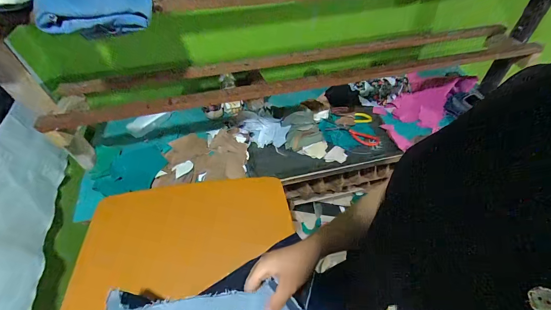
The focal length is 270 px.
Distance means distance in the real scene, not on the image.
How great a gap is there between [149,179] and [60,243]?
277mm

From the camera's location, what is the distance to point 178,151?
37.50 inches

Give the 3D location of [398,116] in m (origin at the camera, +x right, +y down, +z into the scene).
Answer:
(0.500, -0.155, 1.088)

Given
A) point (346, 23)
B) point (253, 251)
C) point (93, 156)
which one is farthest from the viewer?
point (346, 23)

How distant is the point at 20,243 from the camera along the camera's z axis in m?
0.661

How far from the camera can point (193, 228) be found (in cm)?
62.1

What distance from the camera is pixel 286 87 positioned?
2.590ft

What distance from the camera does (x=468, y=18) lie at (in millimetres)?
903

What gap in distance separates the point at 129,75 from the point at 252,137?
493 mm

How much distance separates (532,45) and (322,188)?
0.810m

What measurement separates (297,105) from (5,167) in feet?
2.866

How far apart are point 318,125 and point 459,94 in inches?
23.30

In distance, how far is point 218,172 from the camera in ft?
2.980

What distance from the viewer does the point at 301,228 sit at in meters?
1.451

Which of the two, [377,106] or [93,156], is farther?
[377,106]

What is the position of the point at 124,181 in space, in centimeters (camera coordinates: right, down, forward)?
(-46.6, 8.2, 86.1)

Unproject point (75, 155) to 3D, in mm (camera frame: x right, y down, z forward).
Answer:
(-602, 3, 850)

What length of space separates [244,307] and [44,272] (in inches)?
26.12

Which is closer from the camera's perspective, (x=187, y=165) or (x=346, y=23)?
(x=187, y=165)

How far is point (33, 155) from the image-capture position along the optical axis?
30.34 inches

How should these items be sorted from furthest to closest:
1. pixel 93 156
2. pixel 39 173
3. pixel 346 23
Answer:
pixel 346 23
pixel 93 156
pixel 39 173

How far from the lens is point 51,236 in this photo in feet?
2.532
